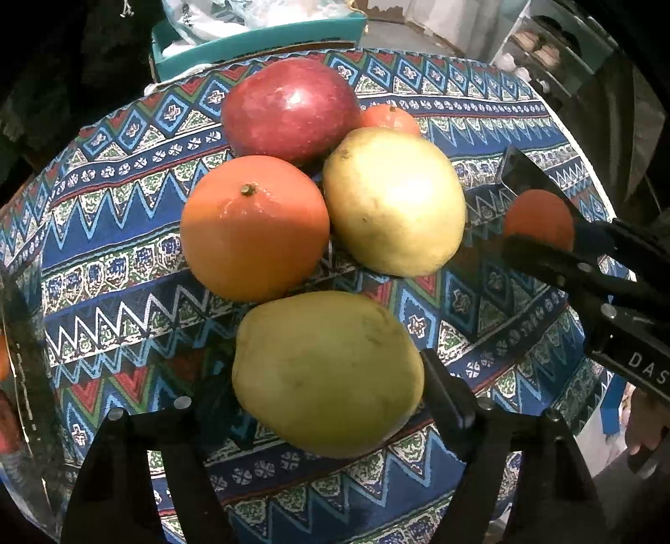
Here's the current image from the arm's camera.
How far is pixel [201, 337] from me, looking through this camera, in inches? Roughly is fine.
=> 5
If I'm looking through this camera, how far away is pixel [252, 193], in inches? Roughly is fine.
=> 3
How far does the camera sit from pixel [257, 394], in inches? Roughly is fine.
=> 3
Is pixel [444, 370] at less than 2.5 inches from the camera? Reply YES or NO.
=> NO
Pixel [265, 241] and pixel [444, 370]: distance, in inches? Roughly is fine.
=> 3
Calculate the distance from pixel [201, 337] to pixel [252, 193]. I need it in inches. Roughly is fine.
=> 3
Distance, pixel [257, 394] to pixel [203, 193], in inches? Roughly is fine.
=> 3
